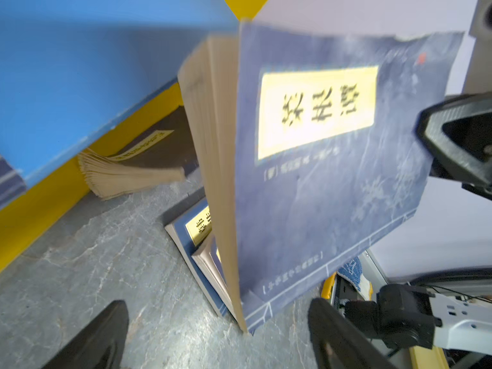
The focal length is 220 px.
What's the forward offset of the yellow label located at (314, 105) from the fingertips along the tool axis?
0.034 m in the pointing direction.
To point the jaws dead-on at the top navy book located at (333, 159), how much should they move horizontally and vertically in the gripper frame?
You'd move 0.061 m to the right and 0.052 m up.
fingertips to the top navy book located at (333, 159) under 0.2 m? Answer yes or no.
Yes.
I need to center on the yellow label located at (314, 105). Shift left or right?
For the yellow label located at (314, 105), it's right.
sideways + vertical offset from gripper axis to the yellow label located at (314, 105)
To line the gripper up with the yellow label located at (314, 105) in its own frame, it should move 0.043 m to the right and 0.077 m up.
